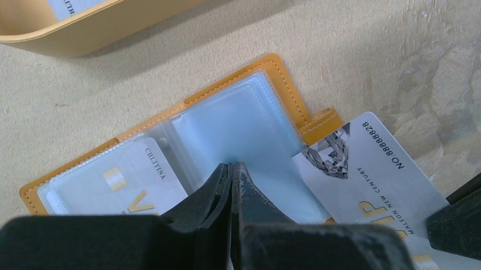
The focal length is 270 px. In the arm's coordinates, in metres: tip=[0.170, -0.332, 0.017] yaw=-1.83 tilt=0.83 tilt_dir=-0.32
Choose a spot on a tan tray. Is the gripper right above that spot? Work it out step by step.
Tan tray: pixel (18, 23)
Spot straight below the gripper: (232, 166)
Gap right in the image ≈ -0.114 m
Gap up in the image ≈ 0.077 m
Image right, in the arm's axes = (cos(yaw), sin(yaw)) = (cos(-1.83), sin(-1.83)) = (-0.256, -0.967)
Image up, in the arm's axes = (-sin(yaw), cos(yaw)) = (0.967, -0.256)
Move = gap right × image right + gap up × image up = -0.114 × (-0.256, -0.967) + 0.077 × (0.967, -0.256) = (0.104, 0.091) m
Goal = tip + move = (0.170, -0.332) + (0.104, 0.091) = (0.274, -0.241) m
Length of the move = √(0.104² + 0.091²) = 0.138 m
Lined up (within 0.02 m)? 0.138 ≥ 0.02, so no
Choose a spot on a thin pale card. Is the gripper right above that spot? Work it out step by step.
Thin pale card: pixel (369, 185)
Spot straight below the gripper: (232, 166)
Gap right in the image ≈ 0.063 m
Gap up in the image ≈ -0.004 m
Image right, in the arm's axes = (cos(yaw), sin(yaw)) = (cos(-1.83), sin(-1.83)) = (-0.256, -0.967)
Image up, in the arm's axes = (-sin(yaw), cos(yaw)) = (0.967, -0.256)
Move = gap right × image right + gap up × image up = 0.063 × (-0.256, -0.967) + (-0.004) × (0.967, -0.256) = (-0.020, -0.060) m
Goal = tip + move = (0.170, -0.332) + (-0.020, -0.060) = (0.150, -0.392) m
Length of the move = √((-0.020)² + (-0.060)²) = 0.063 m
Lined up (within 0.02 m)? 0.063 ≥ 0.02, so no
